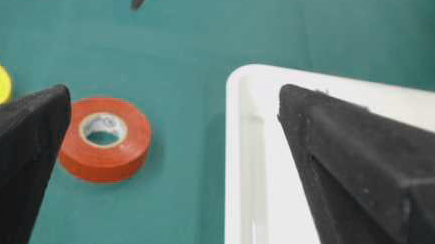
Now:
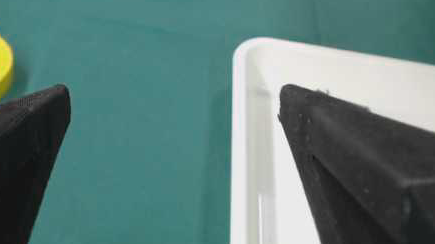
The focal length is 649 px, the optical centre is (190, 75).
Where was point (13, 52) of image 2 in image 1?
[12, 79]
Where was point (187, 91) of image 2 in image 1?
[182, 117]
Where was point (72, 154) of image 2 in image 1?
[69, 179]
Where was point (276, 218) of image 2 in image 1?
[270, 241]
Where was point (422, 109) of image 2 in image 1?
hidden
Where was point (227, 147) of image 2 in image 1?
[221, 172]
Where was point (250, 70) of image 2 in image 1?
[243, 96]
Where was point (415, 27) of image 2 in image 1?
[405, 53]
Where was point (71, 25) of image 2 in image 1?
[68, 53]
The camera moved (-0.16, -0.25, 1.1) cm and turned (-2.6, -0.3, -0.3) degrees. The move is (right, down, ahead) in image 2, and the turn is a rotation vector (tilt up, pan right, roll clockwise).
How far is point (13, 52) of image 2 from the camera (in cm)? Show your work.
Same point in image 1: (12, 79)
Lens distortion: small
Corrected for the turn = (12, 79) rotated by (2.6, 0.3, 0.3) degrees = (16, 49)
Shift in x = 16 - 13 = 3 px, too small to triangulate
Depth ≈ 51.6 cm
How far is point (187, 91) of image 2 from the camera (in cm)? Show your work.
Same point in image 1: (182, 117)
Lens distortion: small
Corrected for the turn = (182, 117) rotated by (2.6, 0.3, 0.3) degrees = (185, 87)
Shift in y = 87 - 91 = -4 px, too small to triangulate
Depth ≈ 51.8 cm
